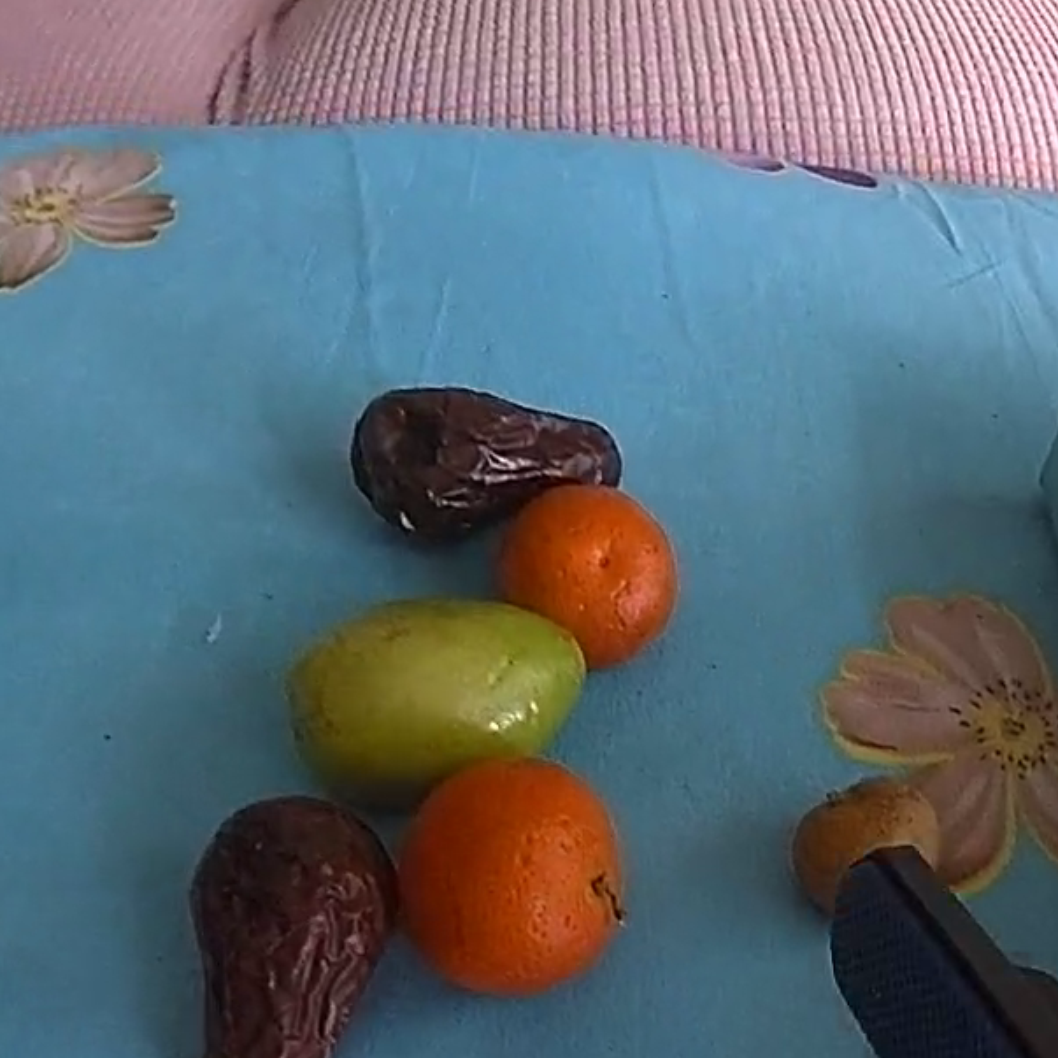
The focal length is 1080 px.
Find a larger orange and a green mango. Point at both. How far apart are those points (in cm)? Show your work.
Larger orange: at (509, 872), depth ~ 15.6 cm
Green mango: at (436, 699), depth ~ 18.1 cm
Difference across the image ~ 2.5 cm
Depth difference = 18.1 - 15.6 = 2.5 cm
Total distance = sqrt(difference across the image**2 + depth difference**2) = sqrt(2.5**2 + 2.5**2) = 3.5 cm
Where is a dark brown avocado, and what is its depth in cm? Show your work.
Pixel: (478, 458)
Edge pixels: (350, 465), (621, 465)
Size in the image = 621 - 350 = 271 px
True size ~ 5.9 cm
Depth = focal length * true size / size in the image = 1080 * 5.9 / 271 = 23.5 cm
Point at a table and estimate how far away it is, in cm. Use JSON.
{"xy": [6, 432], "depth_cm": 27.0}
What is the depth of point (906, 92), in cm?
37.4
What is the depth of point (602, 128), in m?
0.384
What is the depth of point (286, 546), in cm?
24.0
